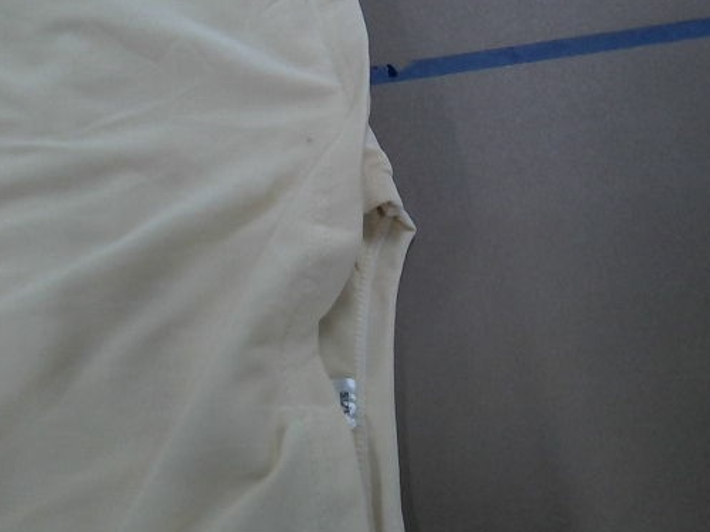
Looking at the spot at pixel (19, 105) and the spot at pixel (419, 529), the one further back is the spot at pixel (19, 105).
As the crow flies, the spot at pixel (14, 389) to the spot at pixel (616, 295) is 24.4 centimeters.
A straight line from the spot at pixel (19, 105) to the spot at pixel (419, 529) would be 25.4 centimeters long.
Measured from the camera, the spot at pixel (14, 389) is 26.5 centimeters away.
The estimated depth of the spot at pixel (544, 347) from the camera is 25.7 centimeters.
